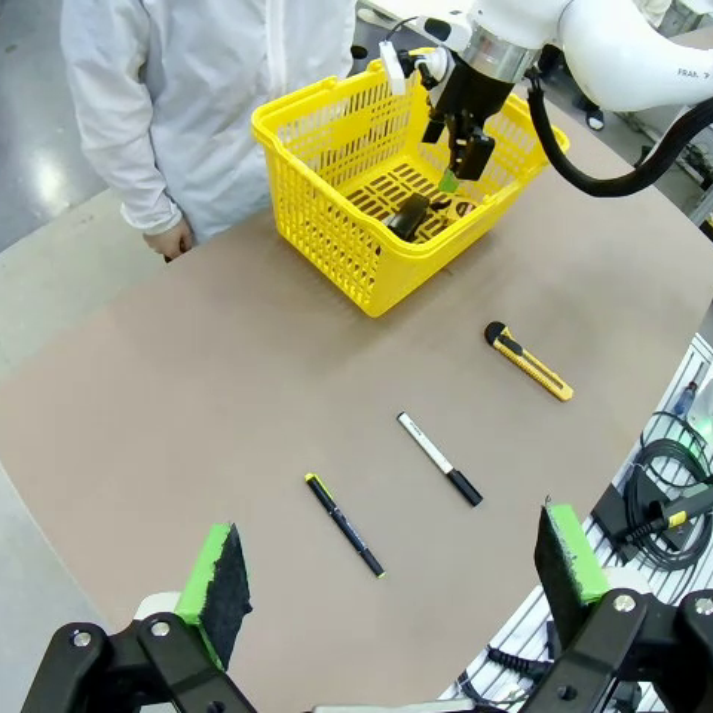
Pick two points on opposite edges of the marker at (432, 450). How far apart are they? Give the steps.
True span ≈ 13.7 cm
Edges: (399, 414), (478, 502)
Apparent span = √((478 − 399)² + (502 − 414)²) = 118 px
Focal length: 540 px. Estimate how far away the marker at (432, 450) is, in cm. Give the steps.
Depth = focal length × true span / apparent span = 540 × 13.7 / 118 = 62.7 cm
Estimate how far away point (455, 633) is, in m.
0.519
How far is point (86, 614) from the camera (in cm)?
116.6
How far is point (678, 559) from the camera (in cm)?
73.4
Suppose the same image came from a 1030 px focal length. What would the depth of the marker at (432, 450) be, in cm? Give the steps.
Depth = focal length × true span / apparent span = 1030 × 13.7 / 118 = 119.6 cm
